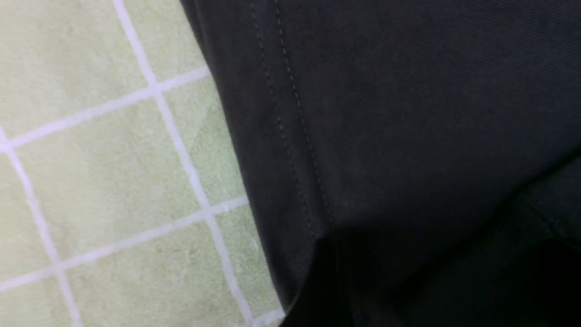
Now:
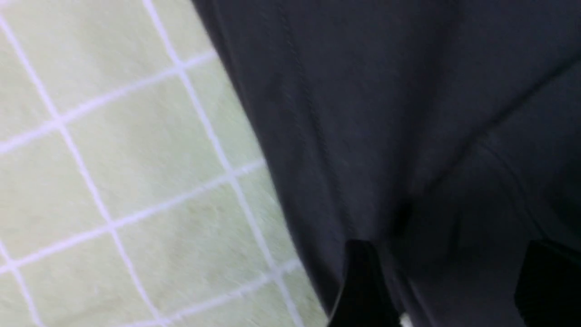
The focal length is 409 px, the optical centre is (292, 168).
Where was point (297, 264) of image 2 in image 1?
[279, 317]
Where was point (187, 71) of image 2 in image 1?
[164, 93]
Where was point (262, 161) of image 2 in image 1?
[246, 198]
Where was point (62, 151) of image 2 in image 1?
[9, 175]
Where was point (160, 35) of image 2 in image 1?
[135, 50]
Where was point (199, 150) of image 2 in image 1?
[172, 183]
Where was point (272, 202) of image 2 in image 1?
[253, 247]
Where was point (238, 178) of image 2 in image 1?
[216, 216]
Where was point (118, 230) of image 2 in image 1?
[67, 270]
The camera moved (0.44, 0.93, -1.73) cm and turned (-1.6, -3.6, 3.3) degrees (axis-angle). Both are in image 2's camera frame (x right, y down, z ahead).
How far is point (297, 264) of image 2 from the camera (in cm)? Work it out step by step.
Same point in image 1: (279, 317)
Lens distortion: small
With the camera's turn undone = (279, 317) rotated by (1.6, 3.6, -3.3) degrees = (313, 304)
Disparity in y = 304 - 264 = 40 px
Pixels from centre = 304 - 168 = 136 px
Depth = (focal length * move down - pixels from centre * move ahead) / disparity = (409 * 0.93 - 136 * (-1.73)) / 40 = (380.37 - (-235.28)) / 40 = 615.65 / 40 = 15.4 cm
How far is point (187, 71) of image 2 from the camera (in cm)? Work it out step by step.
Same point in image 1: (164, 93)
Lens distortion: small
With the camera's turn undone = (164, 93) rotated by (1.6, 3.6, -3.3) degrees = (187, 89)
Disparity in y = 89 - 71 = 18 px
Pixels from centre = 89 - 168 = -79 px
Depth = (focal length * move down - pixels from centre * move ahead) / disparity = (409 * 0.93 - (-79) * (-1.73)) / 18 = (380.37 - 136.67) / 18 = 243.7 / 18 = 13.5 cm
